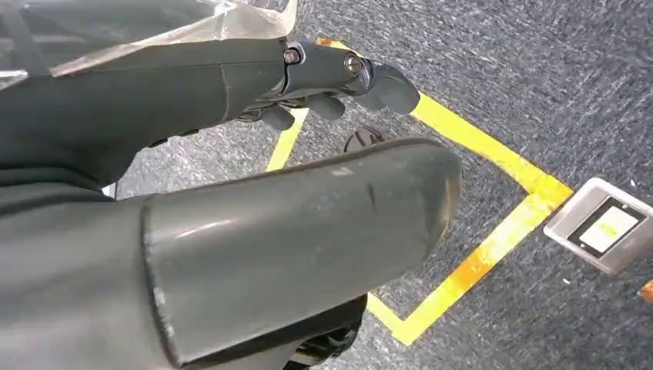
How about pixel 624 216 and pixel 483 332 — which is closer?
pixel 624 216

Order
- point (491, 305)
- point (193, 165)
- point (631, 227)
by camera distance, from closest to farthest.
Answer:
1. point (631, 227)
2. point (491, 305)
3. point (193, 165)

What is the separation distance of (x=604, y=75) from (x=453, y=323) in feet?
1.636

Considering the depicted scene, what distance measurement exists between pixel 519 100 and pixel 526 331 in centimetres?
40.7

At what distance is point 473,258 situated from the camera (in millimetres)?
611

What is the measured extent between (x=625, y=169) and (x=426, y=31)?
0.364 meters

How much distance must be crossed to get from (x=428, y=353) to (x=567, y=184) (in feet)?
1.471

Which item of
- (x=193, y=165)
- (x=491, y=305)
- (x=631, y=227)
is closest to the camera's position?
(x=631, y=227)

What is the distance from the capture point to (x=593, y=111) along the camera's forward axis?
1.524 feet

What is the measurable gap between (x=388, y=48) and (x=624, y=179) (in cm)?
41.9

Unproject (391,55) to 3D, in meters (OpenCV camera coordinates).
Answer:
(0.108, -0.240, 0.600)

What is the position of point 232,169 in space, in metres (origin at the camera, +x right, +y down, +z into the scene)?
(-0.279, -0.047, 0.924)

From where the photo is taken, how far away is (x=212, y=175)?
0.972 metres

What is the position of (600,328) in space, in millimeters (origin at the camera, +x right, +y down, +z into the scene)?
(428, 227, 521)

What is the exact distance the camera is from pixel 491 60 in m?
0.519

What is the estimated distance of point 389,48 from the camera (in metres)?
0.600

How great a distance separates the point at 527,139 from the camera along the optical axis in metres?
0.517

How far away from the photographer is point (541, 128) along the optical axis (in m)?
0.503

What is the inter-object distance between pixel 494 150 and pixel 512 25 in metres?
0.191

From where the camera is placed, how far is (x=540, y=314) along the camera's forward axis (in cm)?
56.7

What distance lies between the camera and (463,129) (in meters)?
0.567

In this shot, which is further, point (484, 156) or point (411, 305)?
point (411, 305)

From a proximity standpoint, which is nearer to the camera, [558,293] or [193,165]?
[558,293]
